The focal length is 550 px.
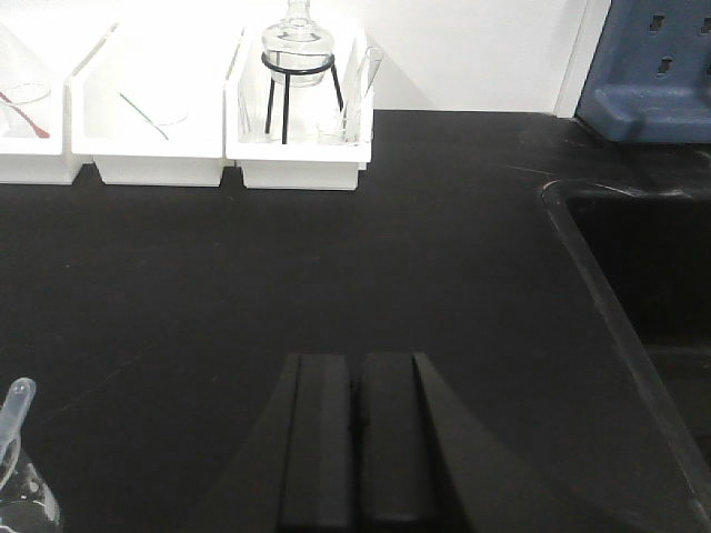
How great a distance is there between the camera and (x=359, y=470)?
0.275 feet

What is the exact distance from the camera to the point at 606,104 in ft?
2.371

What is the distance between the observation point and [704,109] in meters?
0.725

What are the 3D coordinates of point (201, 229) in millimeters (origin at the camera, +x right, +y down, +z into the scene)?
(-159, -20, 567)

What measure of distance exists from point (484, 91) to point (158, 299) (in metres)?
0.535

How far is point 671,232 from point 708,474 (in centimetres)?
33.7

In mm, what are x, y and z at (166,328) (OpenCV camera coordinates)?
(-159, 67, 464)

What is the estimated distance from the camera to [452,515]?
0.234 ft

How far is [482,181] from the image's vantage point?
2.164 feet

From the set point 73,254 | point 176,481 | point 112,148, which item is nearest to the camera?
point 176,481

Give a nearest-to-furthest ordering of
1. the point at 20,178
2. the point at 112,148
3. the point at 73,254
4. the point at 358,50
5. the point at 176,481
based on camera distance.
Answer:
the point at 176,481 < the point at 73,254 < the point at 112,148 < the point at 20,178 < the point at 358,50

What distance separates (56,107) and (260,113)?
0.772 feet

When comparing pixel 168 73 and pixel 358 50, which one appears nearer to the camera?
pixel 358 50

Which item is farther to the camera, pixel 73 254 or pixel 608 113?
pixel 608 113

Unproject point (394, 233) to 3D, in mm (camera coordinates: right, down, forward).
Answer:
(42, -16, 575)

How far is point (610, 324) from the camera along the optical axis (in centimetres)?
49.0

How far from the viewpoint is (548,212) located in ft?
2.020

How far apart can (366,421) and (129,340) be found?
40.7 cm

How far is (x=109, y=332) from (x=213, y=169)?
0.221m

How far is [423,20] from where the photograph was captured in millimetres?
716

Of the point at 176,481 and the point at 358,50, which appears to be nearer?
the point at 176,481

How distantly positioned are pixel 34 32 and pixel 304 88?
369mm

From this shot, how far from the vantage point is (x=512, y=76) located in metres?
0.767
